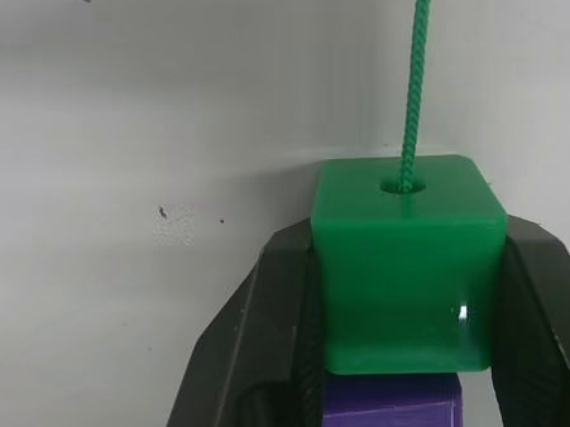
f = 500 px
Not the length, the width: how wide is the dark green block at <406, 262>? Reply in plain English. About 27 millimeters, judging by the image.
